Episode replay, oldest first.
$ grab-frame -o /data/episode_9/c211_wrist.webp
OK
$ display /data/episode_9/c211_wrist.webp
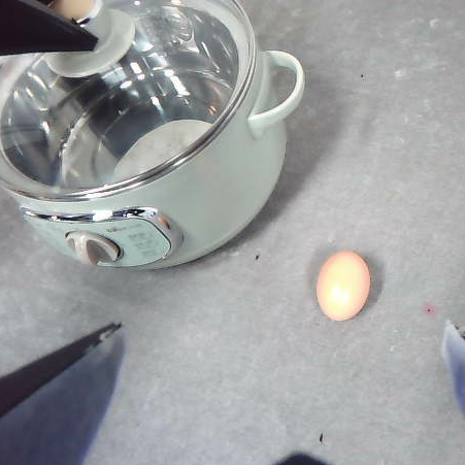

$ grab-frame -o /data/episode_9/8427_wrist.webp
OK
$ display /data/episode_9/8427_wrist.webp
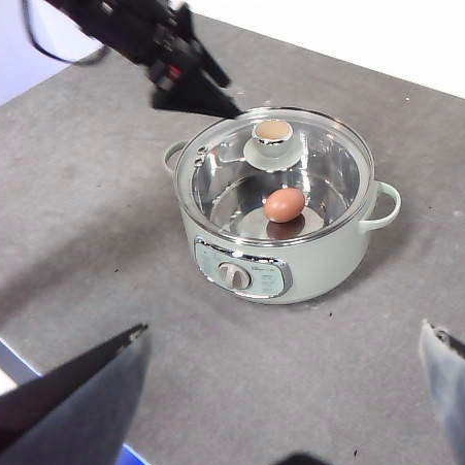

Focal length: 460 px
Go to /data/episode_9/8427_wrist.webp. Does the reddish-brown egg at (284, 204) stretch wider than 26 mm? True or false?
true

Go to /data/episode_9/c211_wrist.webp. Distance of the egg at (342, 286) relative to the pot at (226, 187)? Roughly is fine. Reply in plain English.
120 mm

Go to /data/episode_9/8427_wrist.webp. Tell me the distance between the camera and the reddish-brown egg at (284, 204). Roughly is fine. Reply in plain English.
593 mm or so.

